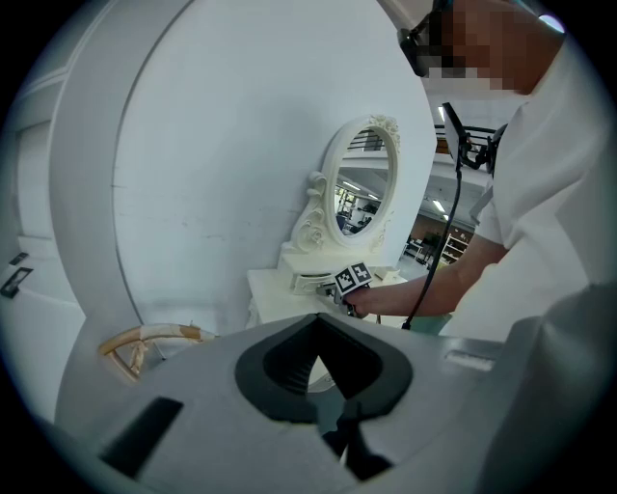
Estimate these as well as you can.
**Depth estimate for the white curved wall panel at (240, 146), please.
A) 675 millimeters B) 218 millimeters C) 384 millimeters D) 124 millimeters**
C) 384 millimeters

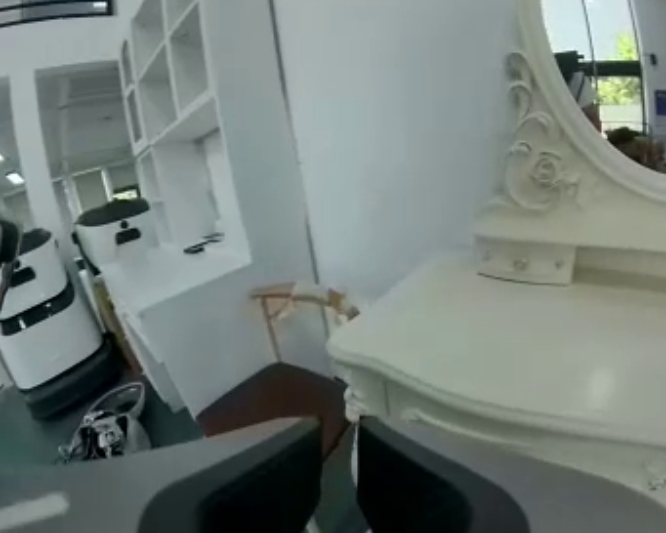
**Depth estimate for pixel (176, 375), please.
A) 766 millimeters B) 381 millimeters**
A) 766 millimeters

